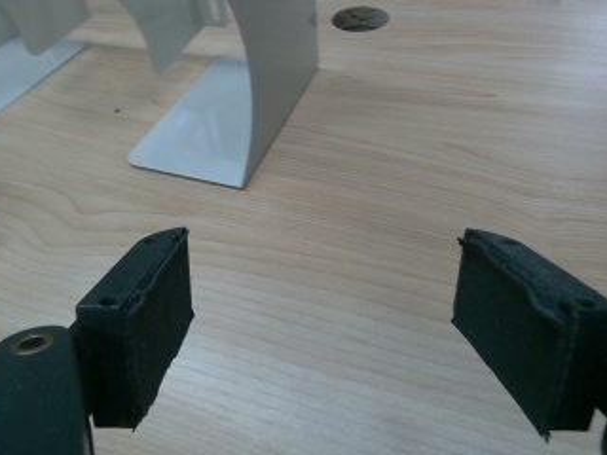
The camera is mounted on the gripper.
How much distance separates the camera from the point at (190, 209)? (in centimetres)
Maybe 22.5 centimetres.
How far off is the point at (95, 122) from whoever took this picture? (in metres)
0.284 metres from the camera.
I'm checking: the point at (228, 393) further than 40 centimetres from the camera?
No
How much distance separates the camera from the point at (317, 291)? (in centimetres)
Roughly 18.9 centimetres from the viewpoint.
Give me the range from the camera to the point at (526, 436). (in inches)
Looks like 5.8 inches.
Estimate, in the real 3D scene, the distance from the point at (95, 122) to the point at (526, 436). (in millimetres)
Close to 303 millimetres.
